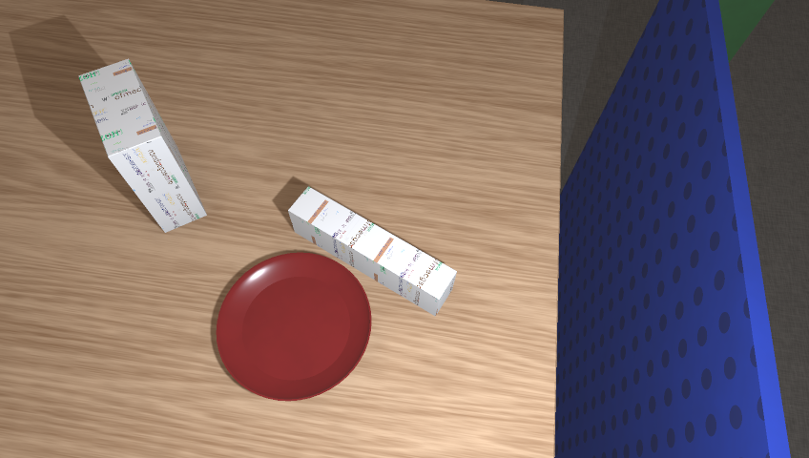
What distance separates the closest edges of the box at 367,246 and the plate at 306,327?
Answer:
0.012 meters
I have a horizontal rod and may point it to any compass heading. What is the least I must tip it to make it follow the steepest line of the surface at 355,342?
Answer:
27 degrees
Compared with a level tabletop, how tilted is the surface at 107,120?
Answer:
0 degrees
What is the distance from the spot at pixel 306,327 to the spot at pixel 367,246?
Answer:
0.137 meters
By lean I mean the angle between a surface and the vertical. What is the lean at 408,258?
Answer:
90 degrees
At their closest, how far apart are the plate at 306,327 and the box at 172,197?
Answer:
0.123 meters
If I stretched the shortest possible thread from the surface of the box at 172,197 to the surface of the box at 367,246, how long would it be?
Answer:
0.134 meters
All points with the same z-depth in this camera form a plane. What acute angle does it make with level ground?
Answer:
28 degrees
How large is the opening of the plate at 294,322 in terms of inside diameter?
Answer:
0.198 meters
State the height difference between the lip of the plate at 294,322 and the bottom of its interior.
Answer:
0.017 meters
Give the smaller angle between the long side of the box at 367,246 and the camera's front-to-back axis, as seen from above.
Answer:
61 degrees
